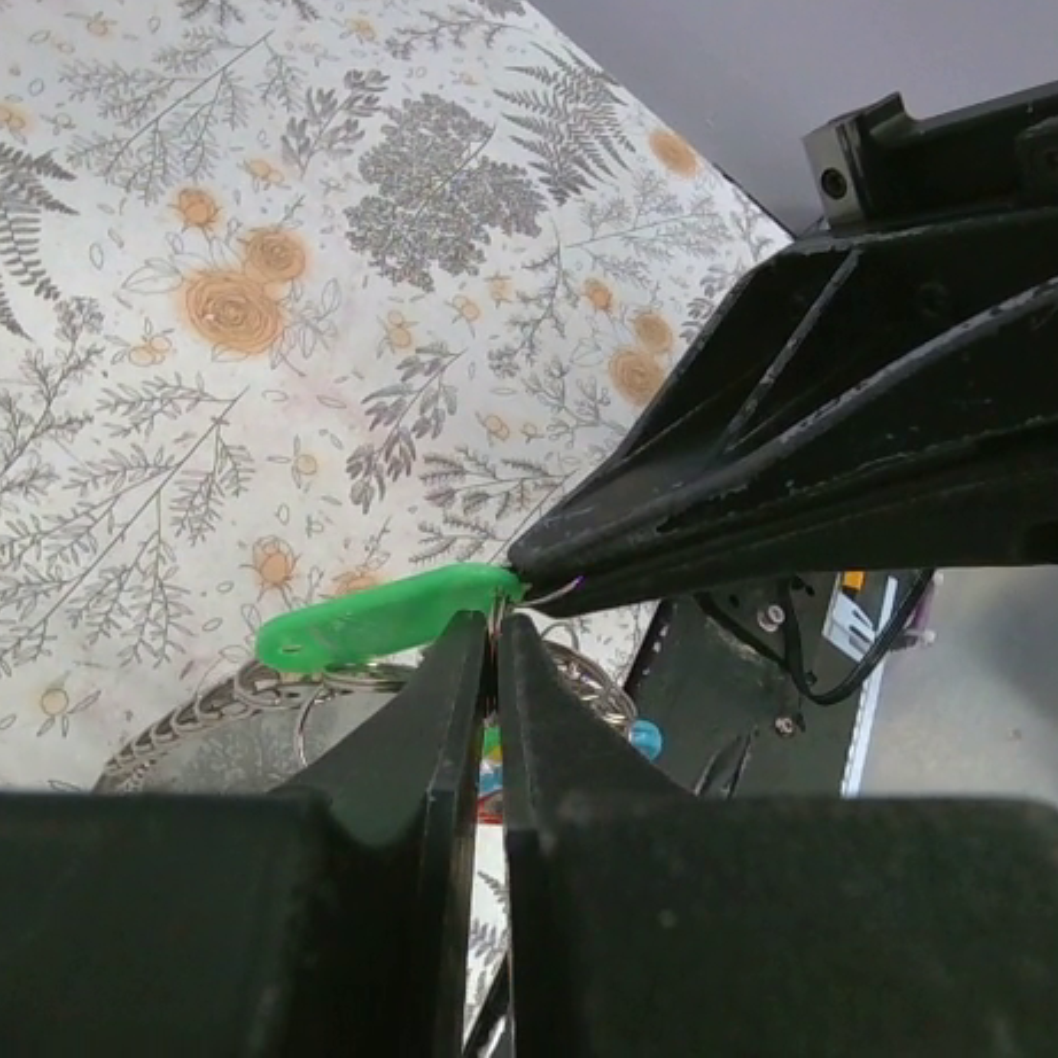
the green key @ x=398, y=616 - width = 1.3 cm
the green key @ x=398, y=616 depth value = 16.1 cm
